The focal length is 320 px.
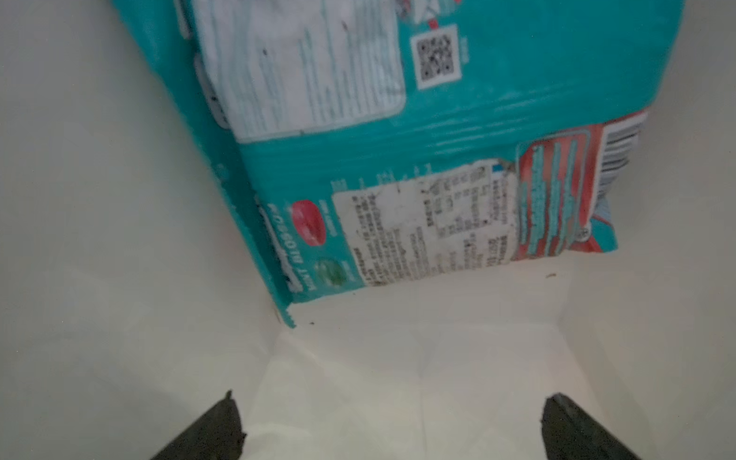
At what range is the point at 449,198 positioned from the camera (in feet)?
0.333

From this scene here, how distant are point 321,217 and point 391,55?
0.050m

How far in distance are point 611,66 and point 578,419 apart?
9.1cm

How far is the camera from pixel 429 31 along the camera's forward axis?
85 millimetres

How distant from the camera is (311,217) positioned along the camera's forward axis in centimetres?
10.8

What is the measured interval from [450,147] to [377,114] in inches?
0.92

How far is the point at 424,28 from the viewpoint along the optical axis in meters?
0.085

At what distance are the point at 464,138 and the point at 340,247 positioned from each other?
0.177 ft

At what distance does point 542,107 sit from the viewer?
0.292 ft

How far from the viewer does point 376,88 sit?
0.087 m

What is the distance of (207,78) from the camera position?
0.089 m

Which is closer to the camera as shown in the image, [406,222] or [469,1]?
[469,1]

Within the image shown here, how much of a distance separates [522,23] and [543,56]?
0.010m

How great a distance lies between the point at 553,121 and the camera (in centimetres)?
9.1

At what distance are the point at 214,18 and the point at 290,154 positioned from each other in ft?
0.115

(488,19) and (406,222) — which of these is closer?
(488,19)

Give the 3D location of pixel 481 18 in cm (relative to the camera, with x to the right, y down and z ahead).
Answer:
(3.1, -5.3, 8.4)

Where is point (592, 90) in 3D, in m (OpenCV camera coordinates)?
(0.065, -0.038, 0.087)

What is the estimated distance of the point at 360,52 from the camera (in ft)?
0.279

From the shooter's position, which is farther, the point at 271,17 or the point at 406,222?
the point at 406,222

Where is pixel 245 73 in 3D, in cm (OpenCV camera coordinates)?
(-3.2, -3.9, 8.7)
